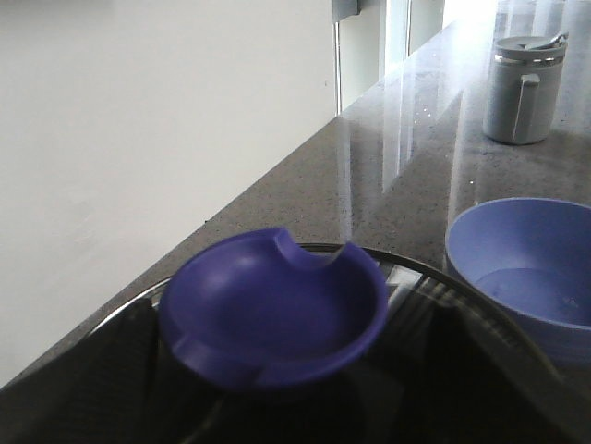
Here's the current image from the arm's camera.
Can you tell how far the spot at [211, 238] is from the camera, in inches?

about 18.9 in

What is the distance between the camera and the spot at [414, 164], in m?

about 0.599 m

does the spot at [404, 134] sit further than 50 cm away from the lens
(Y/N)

Y

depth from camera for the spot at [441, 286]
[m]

about 0.186 m

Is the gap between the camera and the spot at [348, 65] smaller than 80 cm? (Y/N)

N

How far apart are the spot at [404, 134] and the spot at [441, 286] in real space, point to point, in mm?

about 523 mm

